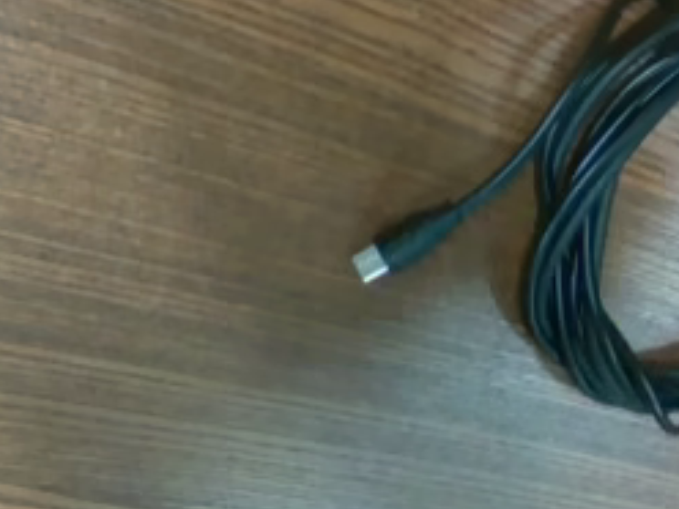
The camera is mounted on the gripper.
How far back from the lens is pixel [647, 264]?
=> about 27.1 centimetres
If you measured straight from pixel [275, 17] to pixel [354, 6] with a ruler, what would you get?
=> about 1.9 centimetres
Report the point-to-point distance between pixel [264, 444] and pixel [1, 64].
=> about 11.6 centimetres
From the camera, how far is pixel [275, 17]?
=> about 20.2 centimetres
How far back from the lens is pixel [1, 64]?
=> about 17.9 centimetres
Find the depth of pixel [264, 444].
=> about 23.4 centimetres
